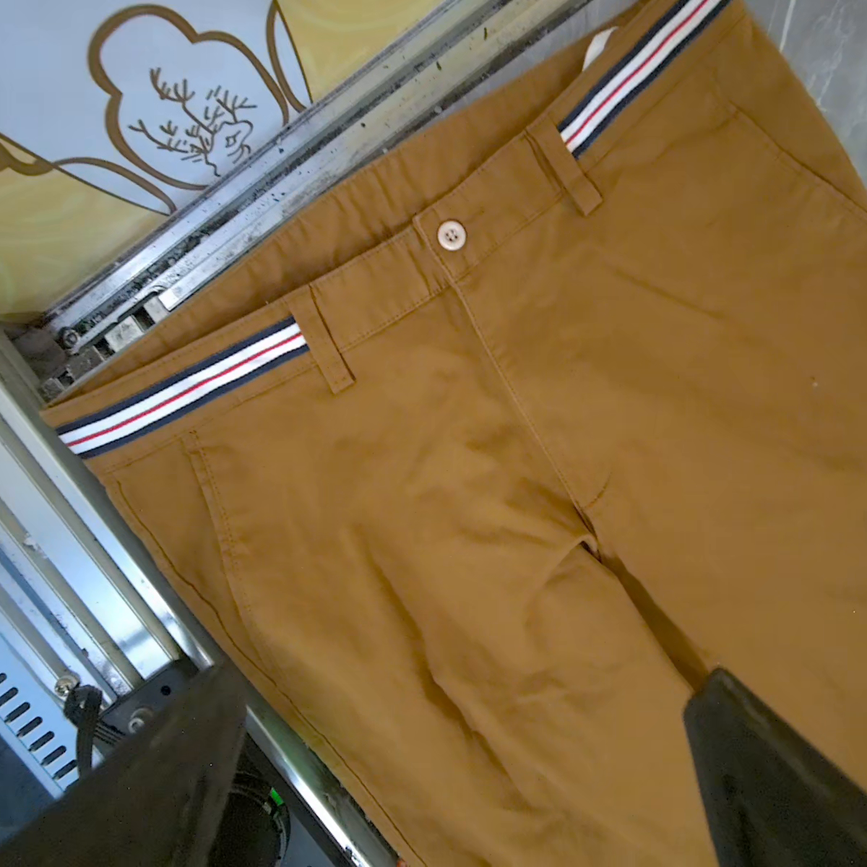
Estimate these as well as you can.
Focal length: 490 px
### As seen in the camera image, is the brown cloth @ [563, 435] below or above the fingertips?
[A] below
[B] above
[B] above

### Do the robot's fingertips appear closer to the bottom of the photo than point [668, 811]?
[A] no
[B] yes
[A] no

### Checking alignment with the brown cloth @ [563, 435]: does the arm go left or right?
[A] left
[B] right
[B] right

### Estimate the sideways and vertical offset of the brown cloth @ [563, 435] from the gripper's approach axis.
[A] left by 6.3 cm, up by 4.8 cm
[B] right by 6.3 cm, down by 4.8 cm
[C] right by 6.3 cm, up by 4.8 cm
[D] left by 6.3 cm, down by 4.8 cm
[B] right by 6.3 cm, down by 4.8 cm

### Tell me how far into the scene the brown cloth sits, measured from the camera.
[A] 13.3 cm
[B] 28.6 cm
[B] 28.6 cm

